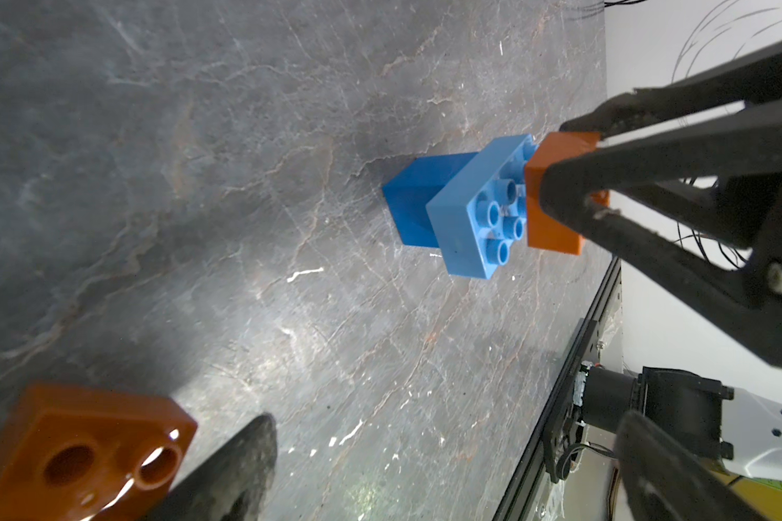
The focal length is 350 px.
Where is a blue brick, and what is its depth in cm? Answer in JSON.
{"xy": [477, 213], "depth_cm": 12.9}
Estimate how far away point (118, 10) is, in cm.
9.0
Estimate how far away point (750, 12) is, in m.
0.457
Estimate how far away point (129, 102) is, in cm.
9.3
